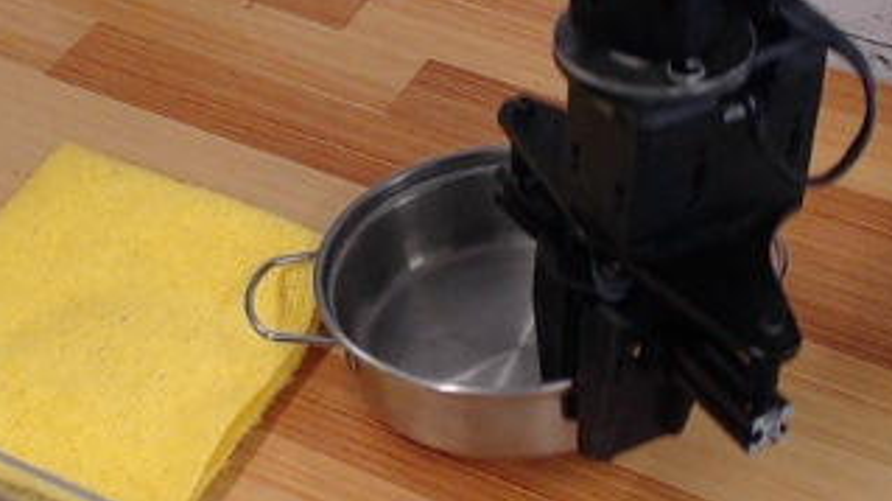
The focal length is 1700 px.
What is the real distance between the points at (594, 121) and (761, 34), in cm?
3.8
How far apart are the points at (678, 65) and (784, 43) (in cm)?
2.7
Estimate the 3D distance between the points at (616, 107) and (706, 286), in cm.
4.1
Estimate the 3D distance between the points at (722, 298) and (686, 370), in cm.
2.5
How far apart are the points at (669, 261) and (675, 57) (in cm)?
4.8
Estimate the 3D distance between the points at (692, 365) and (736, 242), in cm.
2.8
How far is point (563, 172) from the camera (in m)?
0.382
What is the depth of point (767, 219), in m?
0.365
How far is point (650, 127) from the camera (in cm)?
33.8
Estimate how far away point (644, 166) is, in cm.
34.4
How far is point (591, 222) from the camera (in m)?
0.367
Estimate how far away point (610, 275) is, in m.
0.383
